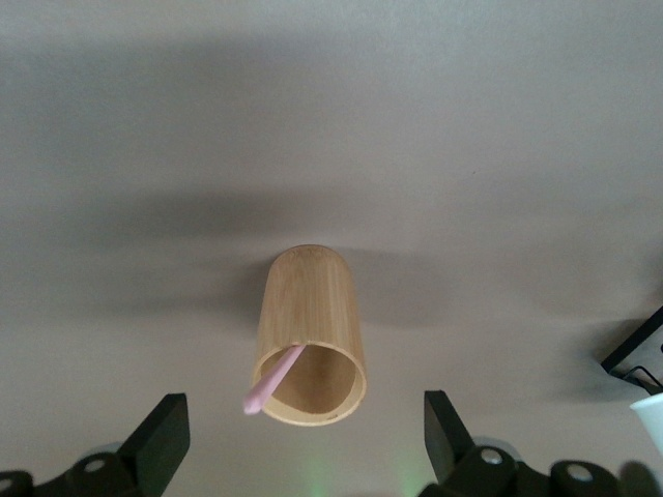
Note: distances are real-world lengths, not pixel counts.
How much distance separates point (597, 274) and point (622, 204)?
0.241 feet

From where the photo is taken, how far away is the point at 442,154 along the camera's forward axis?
0.319 meters

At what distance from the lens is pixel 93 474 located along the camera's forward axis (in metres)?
0.099

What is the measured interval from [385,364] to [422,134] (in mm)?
250

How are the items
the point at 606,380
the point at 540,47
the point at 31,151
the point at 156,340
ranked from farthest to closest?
1. the point at 606,380
2. the point at 156,340
3. the point at 31,151
4. the point at 540,47

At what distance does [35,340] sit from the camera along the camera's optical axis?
1.334 ft

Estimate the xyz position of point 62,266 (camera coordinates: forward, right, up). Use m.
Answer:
(0.363, -0.248, -0.015)

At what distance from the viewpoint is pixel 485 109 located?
30.2 centimetres

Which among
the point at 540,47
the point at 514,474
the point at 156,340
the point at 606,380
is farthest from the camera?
the point at 606,380

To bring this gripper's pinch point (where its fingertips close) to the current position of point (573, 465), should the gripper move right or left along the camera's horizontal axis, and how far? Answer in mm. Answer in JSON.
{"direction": "right", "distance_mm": 70}

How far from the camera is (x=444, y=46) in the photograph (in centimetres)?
28.0

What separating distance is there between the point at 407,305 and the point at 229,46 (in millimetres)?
272

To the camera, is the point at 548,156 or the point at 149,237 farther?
the point at 149,237

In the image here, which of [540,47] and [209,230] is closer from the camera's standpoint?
[540,47]

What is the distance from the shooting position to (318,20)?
27.0 centimetres

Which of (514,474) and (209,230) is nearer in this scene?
(514,474)

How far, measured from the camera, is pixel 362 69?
287mm

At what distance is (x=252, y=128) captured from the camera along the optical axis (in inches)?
12.03

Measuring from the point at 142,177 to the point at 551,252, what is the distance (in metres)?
0.364

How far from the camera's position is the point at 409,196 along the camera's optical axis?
337mm

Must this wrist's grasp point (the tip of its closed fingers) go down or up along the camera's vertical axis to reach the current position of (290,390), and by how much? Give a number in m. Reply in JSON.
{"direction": "down", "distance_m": 0.049}

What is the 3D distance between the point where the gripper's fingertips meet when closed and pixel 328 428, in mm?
362

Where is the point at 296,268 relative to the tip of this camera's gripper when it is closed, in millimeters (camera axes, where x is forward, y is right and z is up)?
(165, -20, 45)

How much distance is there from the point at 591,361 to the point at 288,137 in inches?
15.99

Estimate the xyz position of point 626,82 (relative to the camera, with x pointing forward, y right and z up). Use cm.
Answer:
(29.5, 21.7, 12.5)

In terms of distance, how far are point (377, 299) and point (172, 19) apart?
283 mm

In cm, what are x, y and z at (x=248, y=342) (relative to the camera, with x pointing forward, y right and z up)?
(41.4, -8.9, -9.5)
